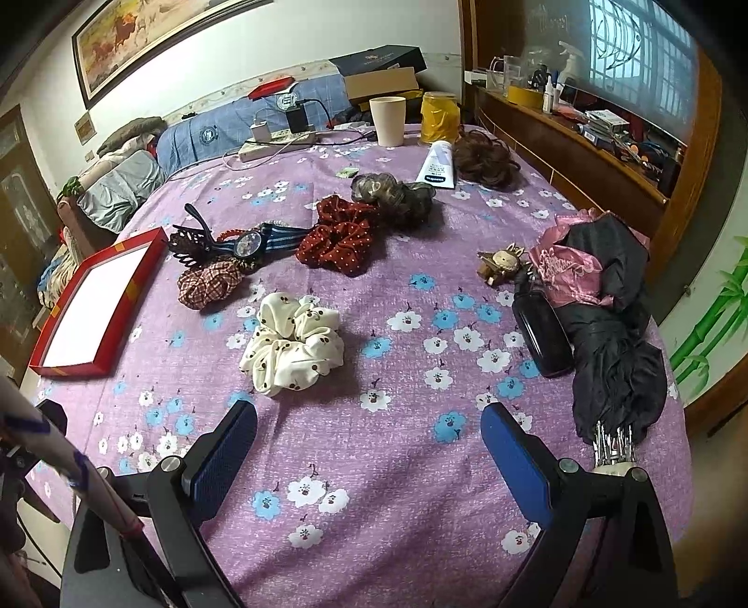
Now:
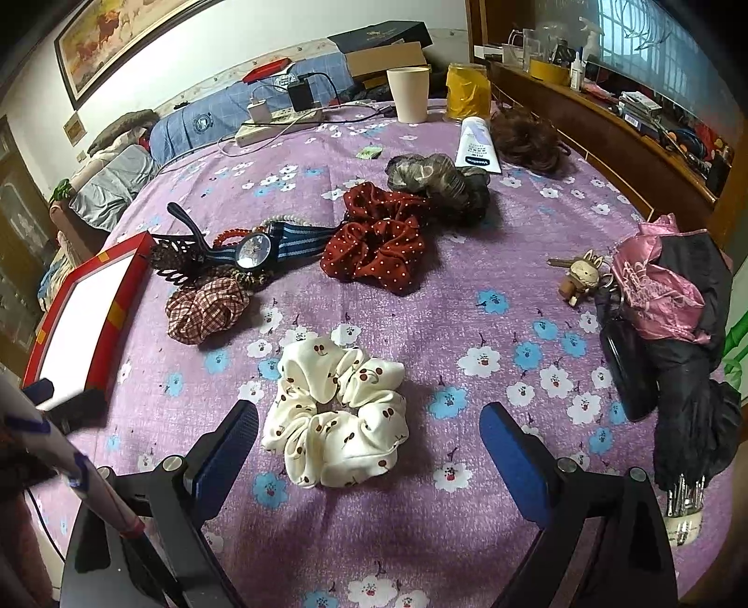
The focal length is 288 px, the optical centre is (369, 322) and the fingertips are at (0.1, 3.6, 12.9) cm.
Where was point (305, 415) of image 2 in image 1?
[270, 344]
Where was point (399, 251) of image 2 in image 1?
[350, 244]
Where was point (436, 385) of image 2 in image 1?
[369, 336]
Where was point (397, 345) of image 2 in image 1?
[343, 308]
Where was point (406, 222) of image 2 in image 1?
[359, 224]
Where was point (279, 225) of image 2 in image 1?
[268, 226]
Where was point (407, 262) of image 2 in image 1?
[356, 251]
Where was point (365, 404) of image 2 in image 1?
[310, 335]
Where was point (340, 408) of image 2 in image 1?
[295, 340]
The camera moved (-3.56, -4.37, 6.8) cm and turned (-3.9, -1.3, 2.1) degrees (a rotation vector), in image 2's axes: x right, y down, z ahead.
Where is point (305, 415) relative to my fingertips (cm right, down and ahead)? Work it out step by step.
Same point in image 1: (270, 344)
Lens distortion: small
Without the rotation = (270, 344) rotated by (3.9, 1.3, -2.1) degrees = (278, 328)
Disparity in y = 328 − 415 = -87 px
Pixels from centre = 328 − 322 = 6 px
Depth = (focal length × move down − pixels from centre × move ahead) / disparity = (288 × (-4.37) − 6 × 6.8) / (-87) = (-1258.56 − 40.8) / (-87) = -1299.36 / (-87) = 14.9 cm
Right of the camera ≈ -3.5 cm
Down from the camera ≈ 5.0 cm
From the fingertips = (right, down, depth) − fingertips = (-3.5, 5.0, 14.9) − (0.1, 3.6, 12.9) = (-3.6, 1.4, 2.0) cm
Between the fingers? no
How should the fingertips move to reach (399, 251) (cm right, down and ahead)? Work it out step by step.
Same point in image 1: (350, 244)
Lens distortion: small
Without the rotation = (350, 244) rotated by (3.9, 1.3, -2.1) degrees = (353, 223)
Disparity in x = 353 − 399 = -46 px
Pixels from centre = 353 − 369 = -16 px
Depth = (focal length × move right − pixels from centre × move ahead) / disparity = (288 × (-3.56) − (-16) × 6.8) / (-46) = (-1025.28 − (-108.8)) / (-46) = -916.48 / (-46) = 19.9 cm
Right of the camera ≈ 2.1 cm
Down from the camera ≈ -5.1 cm
From the fingertips = (right, down, depth) − fingertips = (2.1, -5.1, 19.9) − (0.1, 3.6, 12.9) = (2.0, -8.7, 7.0) cm
Between the fingers? no
